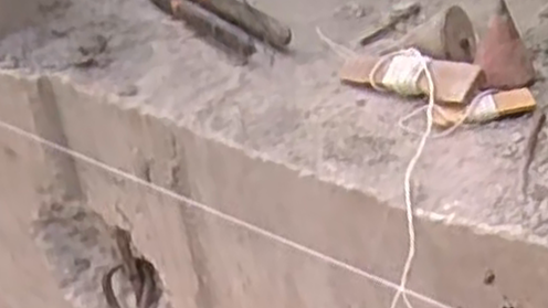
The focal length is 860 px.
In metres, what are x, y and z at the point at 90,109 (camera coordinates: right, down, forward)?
(-0.127, -0.030, 0.613)

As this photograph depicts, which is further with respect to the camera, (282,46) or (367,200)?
(282,46)

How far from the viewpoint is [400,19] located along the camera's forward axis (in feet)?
2.171

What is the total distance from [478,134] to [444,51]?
76 mm

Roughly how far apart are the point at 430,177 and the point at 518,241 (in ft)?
0.243

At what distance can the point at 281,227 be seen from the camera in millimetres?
535

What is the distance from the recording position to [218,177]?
55.6 cm

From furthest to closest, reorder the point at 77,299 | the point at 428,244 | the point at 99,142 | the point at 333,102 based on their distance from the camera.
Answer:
the point at 77,299 → the point at 99,142 → the point at 333,102 → the point at 428,244

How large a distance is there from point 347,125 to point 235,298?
161 millimetres

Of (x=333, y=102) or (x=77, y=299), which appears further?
(x=77, y=299)

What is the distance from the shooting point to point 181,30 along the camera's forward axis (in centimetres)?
68.0

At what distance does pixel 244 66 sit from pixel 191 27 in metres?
0.077

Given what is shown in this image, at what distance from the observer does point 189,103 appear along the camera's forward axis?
57.7 centimetres

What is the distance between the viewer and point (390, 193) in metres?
0.469

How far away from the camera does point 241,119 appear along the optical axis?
1.809 feet

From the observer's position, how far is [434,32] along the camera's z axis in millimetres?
560

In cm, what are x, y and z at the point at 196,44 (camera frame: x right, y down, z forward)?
(-5.8, -8.2, 65.8)

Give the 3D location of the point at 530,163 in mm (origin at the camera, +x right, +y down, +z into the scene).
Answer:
(143, 5, 469)

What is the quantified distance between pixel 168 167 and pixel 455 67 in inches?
7.97

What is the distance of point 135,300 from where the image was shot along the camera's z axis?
0.724 metres

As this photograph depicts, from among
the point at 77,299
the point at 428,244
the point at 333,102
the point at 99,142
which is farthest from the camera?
the point at 77,299

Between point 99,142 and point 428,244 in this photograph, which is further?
point 99,142

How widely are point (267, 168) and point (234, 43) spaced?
0.140 m
